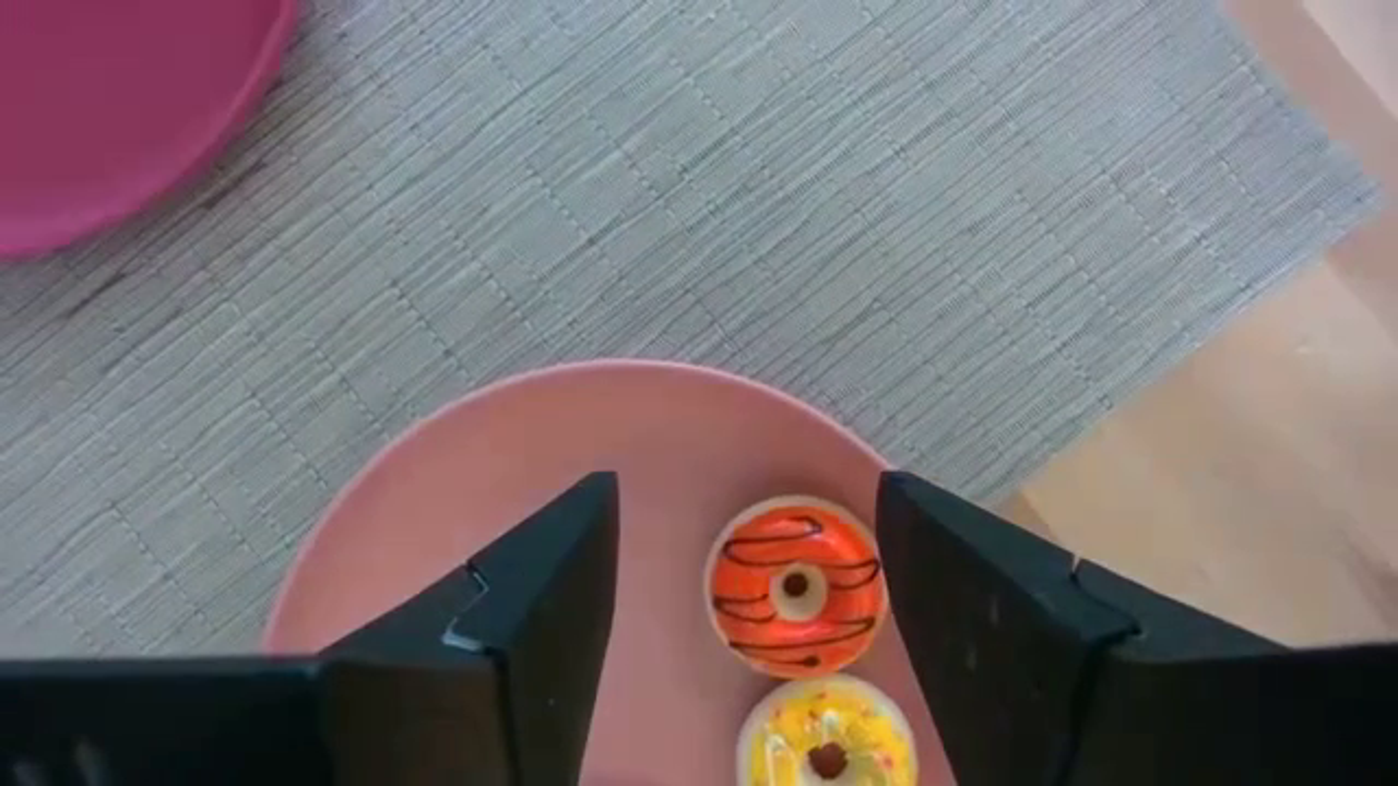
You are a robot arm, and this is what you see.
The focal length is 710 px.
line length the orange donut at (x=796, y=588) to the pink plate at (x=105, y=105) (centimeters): 24.7
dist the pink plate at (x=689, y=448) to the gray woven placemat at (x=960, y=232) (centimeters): 10.6
